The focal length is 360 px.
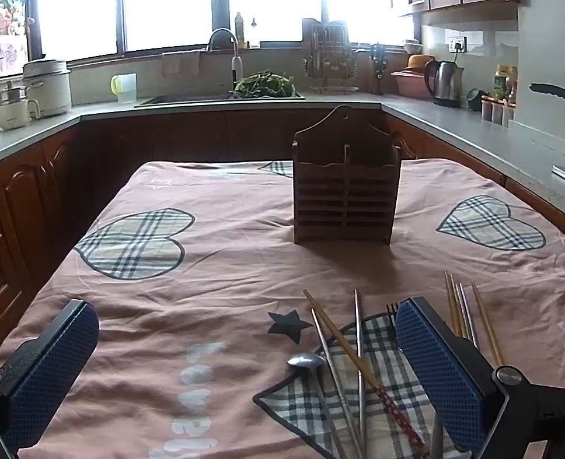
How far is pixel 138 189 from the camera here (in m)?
0.684

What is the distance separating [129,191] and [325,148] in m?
0.415

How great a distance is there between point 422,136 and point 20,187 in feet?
4.809

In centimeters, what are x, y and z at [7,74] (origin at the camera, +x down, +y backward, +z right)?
(-95.4, -162.6, -171.9)

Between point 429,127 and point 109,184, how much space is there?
57.28 inches

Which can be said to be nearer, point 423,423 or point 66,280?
point 423,423

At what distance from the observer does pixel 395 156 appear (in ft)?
1.563

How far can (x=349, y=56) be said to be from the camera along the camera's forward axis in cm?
180.2

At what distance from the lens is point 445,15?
1.488 meters

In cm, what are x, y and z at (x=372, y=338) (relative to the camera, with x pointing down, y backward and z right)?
(11.0, -34.3, 9.1)

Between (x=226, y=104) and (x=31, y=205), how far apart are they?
93.1cm

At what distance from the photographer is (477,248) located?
49.0 centimetres

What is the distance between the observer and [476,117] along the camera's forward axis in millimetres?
1304

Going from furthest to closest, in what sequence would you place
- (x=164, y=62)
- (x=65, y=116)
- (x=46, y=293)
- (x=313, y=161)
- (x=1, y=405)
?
(x=164, y=62)
(x=65, y=116)
(x=313, y=161)
(x=46, y=293)
(x=1, y=405)

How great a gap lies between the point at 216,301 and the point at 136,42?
7.390ft

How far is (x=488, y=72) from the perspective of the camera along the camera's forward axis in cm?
142.2

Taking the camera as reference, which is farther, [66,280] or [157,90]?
[157,90]

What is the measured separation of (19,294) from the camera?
3.420 feet

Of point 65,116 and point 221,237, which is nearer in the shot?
point 221,237

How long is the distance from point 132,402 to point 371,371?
0.689 ft

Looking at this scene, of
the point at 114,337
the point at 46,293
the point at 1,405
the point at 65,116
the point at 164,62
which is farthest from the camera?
the point at 164,62

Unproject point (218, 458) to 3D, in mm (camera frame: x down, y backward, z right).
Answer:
(164, -216, -40)

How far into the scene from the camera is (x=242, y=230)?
54.2 cm
